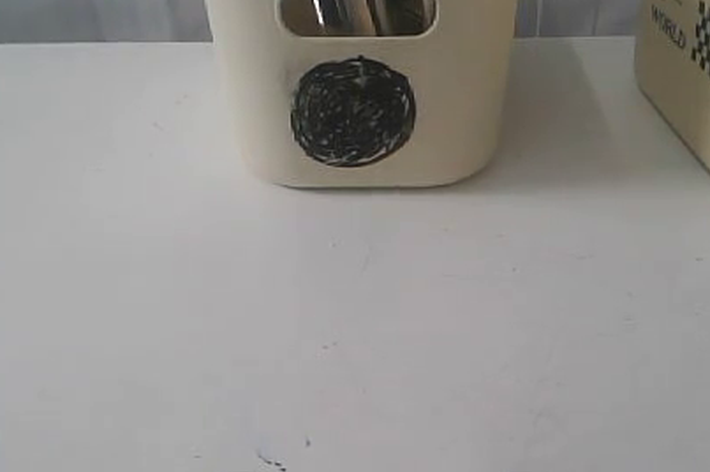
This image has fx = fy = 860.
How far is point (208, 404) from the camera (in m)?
0.360
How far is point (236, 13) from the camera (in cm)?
43.2
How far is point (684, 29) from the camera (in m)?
0.513
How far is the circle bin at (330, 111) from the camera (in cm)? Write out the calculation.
Actual size ≈ 15.6 cm
Edge pixels: (217, 54), (510, 54)
Size in pixels = 510 − 217 = 293 px
Depth = focal length × actual size ÷ size in pixels = 860 × 15.6 ÷ 293 = 45.8 cm
